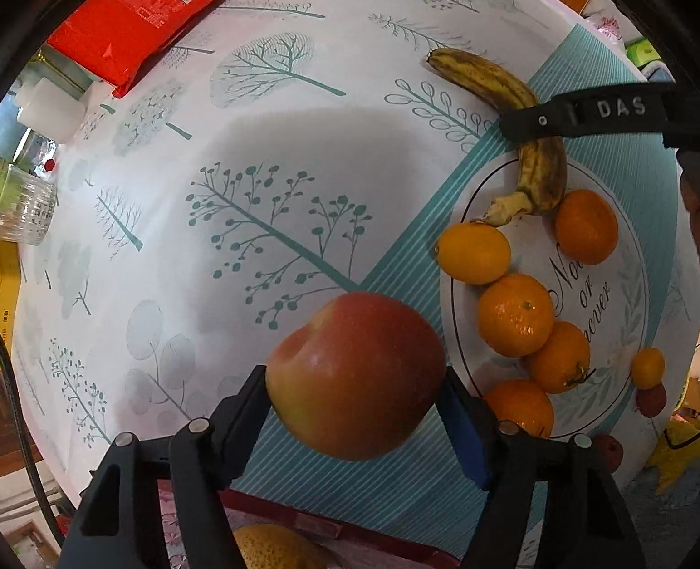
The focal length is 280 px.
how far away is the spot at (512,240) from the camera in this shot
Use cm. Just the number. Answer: 14.2
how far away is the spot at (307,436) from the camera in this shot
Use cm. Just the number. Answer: 8.4
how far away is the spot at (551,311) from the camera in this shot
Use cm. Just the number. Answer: 10.9
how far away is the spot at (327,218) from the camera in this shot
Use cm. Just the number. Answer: 14.7
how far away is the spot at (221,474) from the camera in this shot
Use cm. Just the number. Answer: 5.6
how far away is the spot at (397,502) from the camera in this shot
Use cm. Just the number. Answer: 13.0
